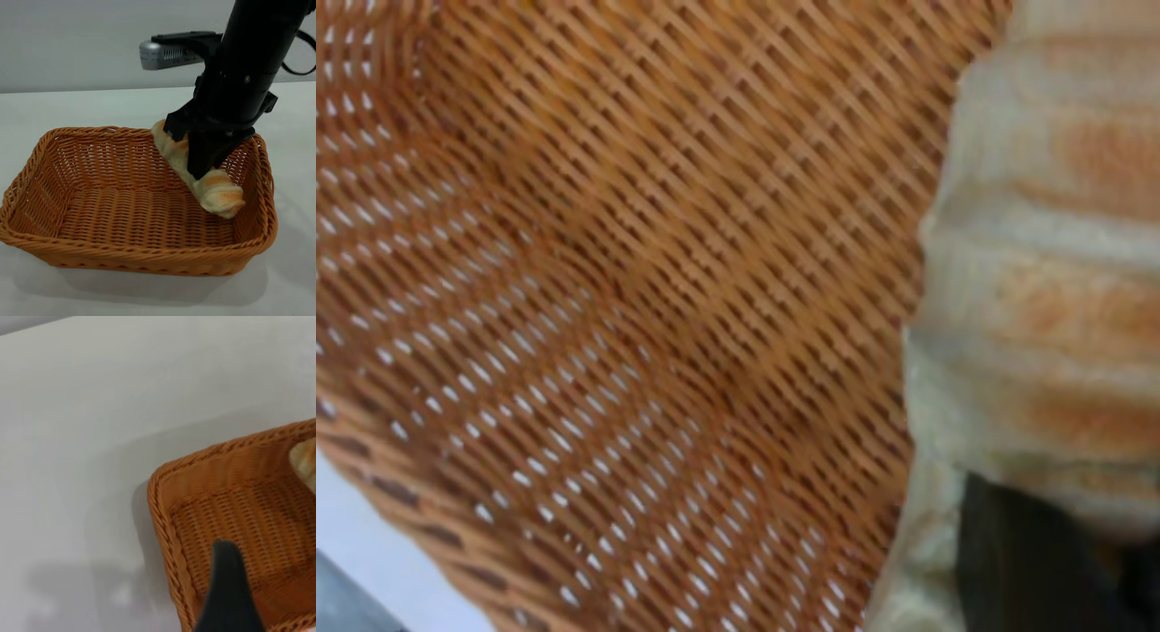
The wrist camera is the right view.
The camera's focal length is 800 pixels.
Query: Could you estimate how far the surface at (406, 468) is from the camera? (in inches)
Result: 6.5
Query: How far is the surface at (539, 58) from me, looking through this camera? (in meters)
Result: 0.223
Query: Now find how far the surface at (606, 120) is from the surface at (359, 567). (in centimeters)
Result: 17.8
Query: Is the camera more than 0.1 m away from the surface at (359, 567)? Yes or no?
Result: Yes.
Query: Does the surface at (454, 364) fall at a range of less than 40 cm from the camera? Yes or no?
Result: Yes.
